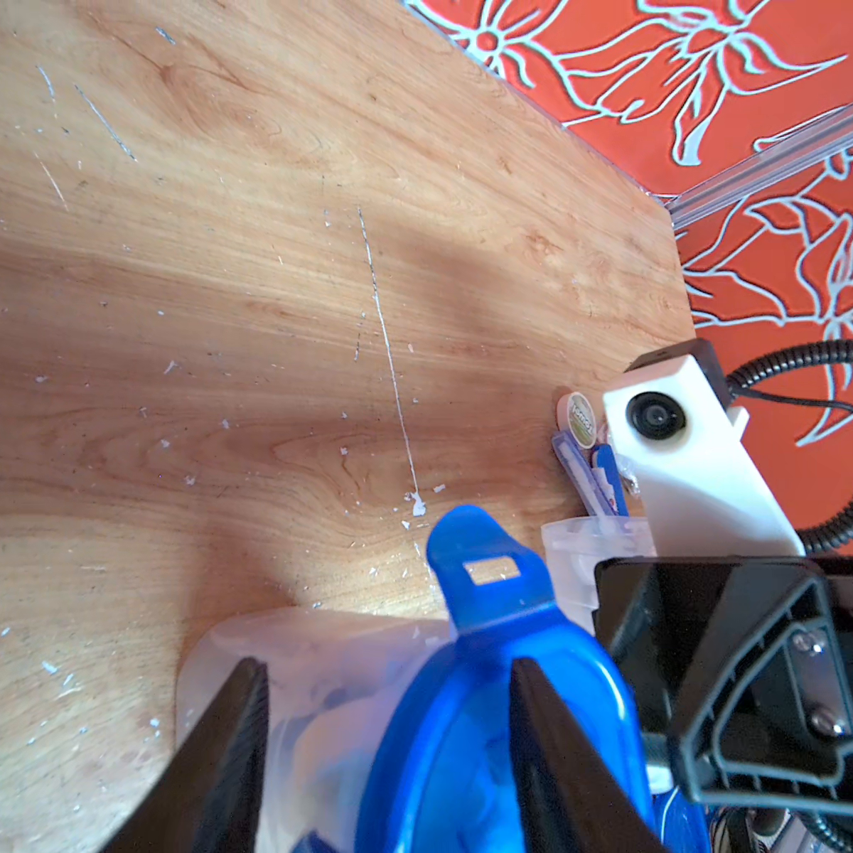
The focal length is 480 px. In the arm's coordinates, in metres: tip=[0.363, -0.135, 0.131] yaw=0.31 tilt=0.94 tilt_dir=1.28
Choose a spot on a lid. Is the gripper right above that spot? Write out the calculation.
Lid: at (450, 738)
Where the gripper would land: (393, 683)
Offset right in the picture ≈ 0.007 m
Offset up in the picture ≈ -0.008 m
Picture right, in the arm's axes = (cos(yaw), sin(yaw)) = (cos(0.31), sin(0.31)) = (0.952, 0.305)
Picture up, in the arm's axes = (-sin(yaw), cos(yaw)) = (-0.305, 0.952)
Move = offset right × picture right + offset up × picture up = 0.007 × (0.952, 0.305) + (-0.008) × (-0.305, 0.952) = (0.009, -0.005) m
New position = tip + move = (0.363, -0.135) + (0.009, -0.005) = (0.372, -0.140) m
Distance to move = √(0.009² + (-0.005)²) = 0.010 m
Lined up (within 0.02 m)? 0.010 < 0.02, so yes
